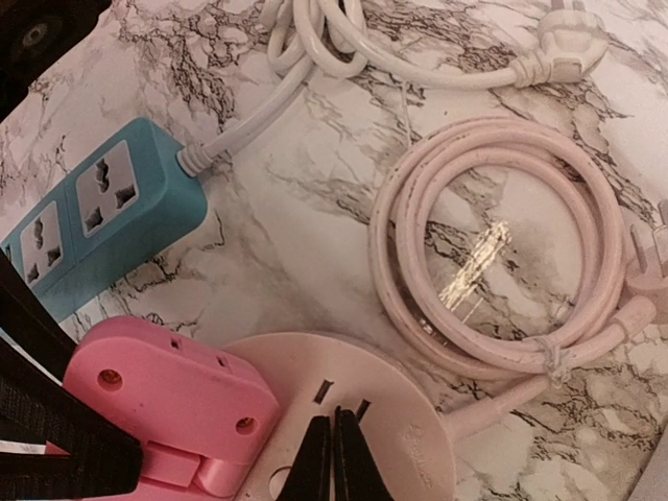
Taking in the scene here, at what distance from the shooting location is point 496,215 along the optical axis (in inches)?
5.07

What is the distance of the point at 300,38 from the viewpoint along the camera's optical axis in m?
0.135

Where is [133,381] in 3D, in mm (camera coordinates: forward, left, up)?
(69, 43, -30)

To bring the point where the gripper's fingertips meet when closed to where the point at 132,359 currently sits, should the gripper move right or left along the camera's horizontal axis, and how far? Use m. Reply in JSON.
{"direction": "left", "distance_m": 0.043}

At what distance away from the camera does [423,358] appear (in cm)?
12.3

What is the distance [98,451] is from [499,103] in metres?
0.185

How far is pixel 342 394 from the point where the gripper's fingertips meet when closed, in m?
0.011

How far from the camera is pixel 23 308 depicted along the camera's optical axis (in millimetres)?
71

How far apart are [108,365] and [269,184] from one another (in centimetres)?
10.2

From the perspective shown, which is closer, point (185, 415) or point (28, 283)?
point (185, 415)

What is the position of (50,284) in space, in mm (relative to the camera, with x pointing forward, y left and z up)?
(129, 124, -16)

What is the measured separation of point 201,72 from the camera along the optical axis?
174 mm

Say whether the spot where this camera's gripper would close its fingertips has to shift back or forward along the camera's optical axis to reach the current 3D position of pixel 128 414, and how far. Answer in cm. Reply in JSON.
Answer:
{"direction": "back", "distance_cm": 2.5}

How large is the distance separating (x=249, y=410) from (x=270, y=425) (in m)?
0.010

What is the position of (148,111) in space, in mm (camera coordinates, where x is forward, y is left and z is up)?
(177, 100, 77)

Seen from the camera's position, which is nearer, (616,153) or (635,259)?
(635,259)

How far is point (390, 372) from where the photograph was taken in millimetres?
97

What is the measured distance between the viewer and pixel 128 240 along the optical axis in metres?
0.134

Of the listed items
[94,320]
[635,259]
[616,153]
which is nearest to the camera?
[635,259]

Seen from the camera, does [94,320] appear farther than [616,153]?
Yes

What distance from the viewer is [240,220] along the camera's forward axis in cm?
14.9

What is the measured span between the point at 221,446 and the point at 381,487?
45mm

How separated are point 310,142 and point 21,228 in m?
0.157

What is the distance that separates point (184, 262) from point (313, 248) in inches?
2.32

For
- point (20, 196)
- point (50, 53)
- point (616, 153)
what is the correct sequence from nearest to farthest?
point (50, 53) → point (616, 153) → point (20, 196)

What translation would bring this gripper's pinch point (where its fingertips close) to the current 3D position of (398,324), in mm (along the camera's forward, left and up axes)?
(29, -24, 25)

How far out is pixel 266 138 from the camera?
156 millimetres
